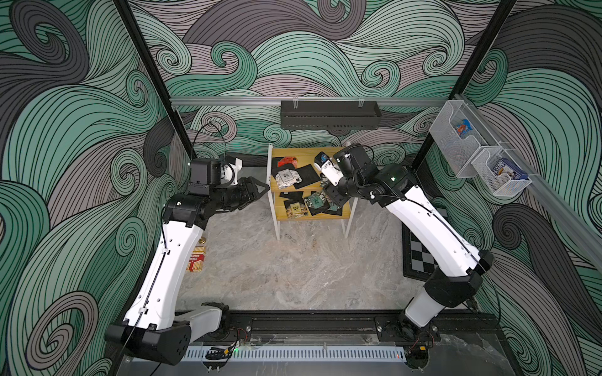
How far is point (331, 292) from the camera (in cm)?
82.8
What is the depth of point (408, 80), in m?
0.93
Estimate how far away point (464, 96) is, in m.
0.91
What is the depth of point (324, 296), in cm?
82.0
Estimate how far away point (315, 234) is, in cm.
98.1
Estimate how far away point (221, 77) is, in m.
0.92
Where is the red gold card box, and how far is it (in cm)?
(196, 257), 89.0 cm
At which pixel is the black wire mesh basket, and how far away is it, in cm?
(298, 115), 97.1 cm
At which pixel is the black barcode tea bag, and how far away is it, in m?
(294, 198), 0.901 m
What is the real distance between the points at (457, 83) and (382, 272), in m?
0.81
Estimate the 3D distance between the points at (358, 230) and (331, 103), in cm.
55.8
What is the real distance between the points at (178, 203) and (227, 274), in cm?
51.4
